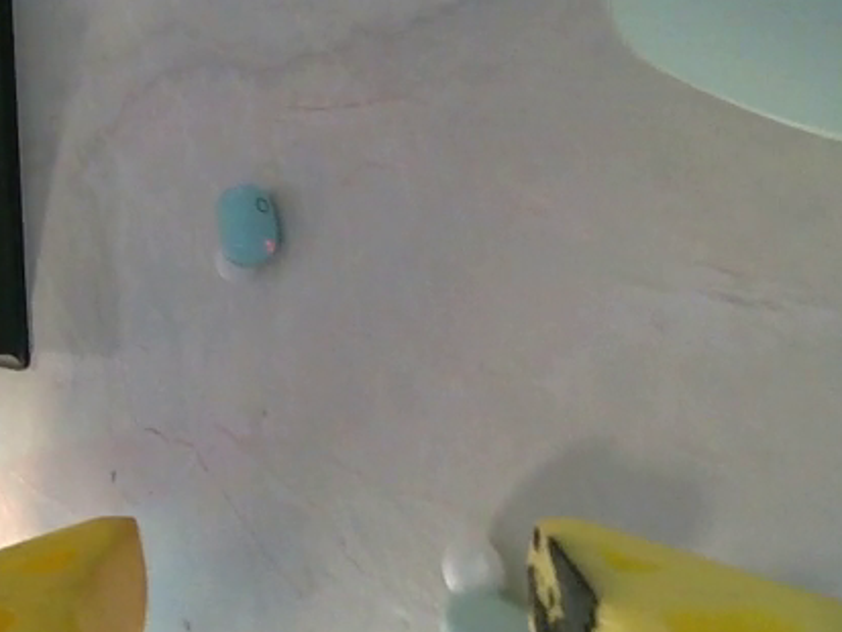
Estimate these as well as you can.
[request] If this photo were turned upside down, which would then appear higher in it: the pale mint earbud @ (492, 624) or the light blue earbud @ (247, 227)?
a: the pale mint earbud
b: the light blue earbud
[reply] a: the pale mint earbud
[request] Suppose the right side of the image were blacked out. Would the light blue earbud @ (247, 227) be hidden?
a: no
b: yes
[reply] a: no
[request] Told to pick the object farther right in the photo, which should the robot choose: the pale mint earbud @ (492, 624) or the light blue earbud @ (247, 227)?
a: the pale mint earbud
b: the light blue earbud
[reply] a: the pale mint earbud
